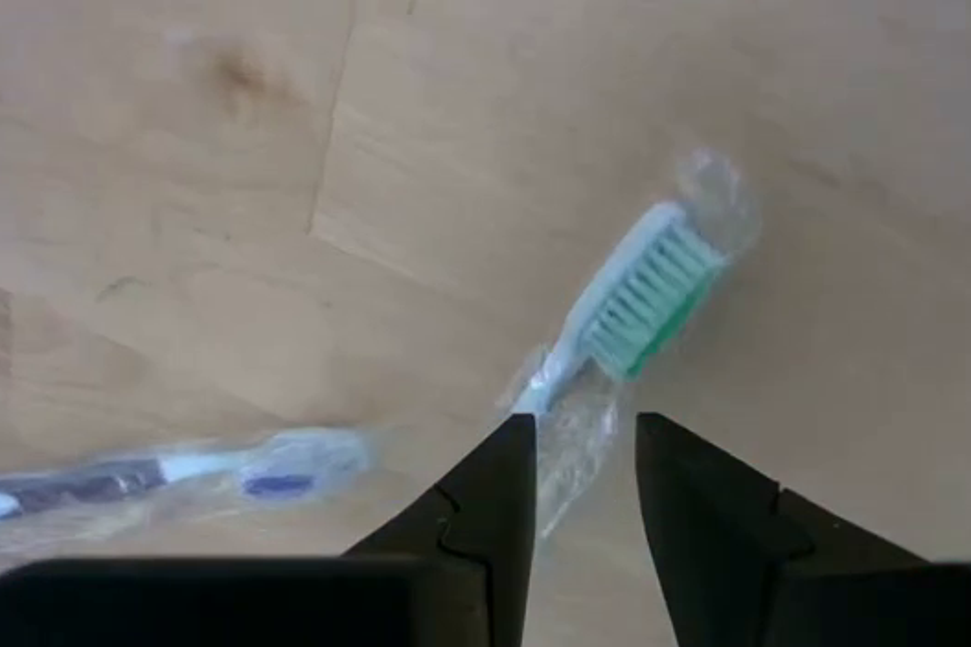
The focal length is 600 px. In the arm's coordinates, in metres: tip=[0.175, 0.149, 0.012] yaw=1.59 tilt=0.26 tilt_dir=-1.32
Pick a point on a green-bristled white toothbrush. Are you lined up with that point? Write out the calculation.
Green-bristled white toothbrush: at (626, 306)
Spot straight below the gripper: (600, 384)
Offset right in the image: about 0.004 m
Offset up in the image: about 0.019 m
Image right, in the arm's axes = (cos(yaw), sin(yaw)) = (cos(1.59), sin(1.59)) = (-0.019, 1.000)
Image up, in the arm's axes = (-sin(yaw), cos(yaw)) = (-1.000, -0.019)
Move = offset right * image right + offset up * image up = 0.004 * (-0.019, 1.000) + 0.019 * (-1.000, -0.019) = (-0.019, 0.004) m
New position = tip + move = (0.175, 0.149) + (-0.019, 0.004) = (0.156, 0.153) m
Length of the move = sqrt((-0.019)^2 + 0.004^2) = 0.019 m
Lined up (within 0.02 m)? 0.019 < 0.02, so yes
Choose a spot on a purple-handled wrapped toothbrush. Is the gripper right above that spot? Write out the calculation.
Purple-handled wrapped toothbrush: at (122, 486)
Spot straight below the gripper: (600, 384)
Offset right in the image: about -0.141 m
Offset up in the image: about -0.053 m
Image right, in the arm's axes = (cos(yaw), sin(yaw)) = (cos(1.59), sin(1.59)) = (-0.019, 1.000)
Image up, in the arm's axes = (-sin(yaw), cos(yaw)) = (-1.000, -0.019)
Move = offset right * image right + offset up * image up = -0.141 * (-0.019, 1.000) + (-0.053) * (-1.000, -0.019) = (0.056, -0.140) m
New position = tip + move = (0.175, 0.149) + (0.056, -0.140) = (0.231, 0.009) m
Length of the move = sqrt(0.056^2 + (-0.140)^2) = 0.151 m
Lined up (within 0.02 m)? 0.151 >= 0.02, so no
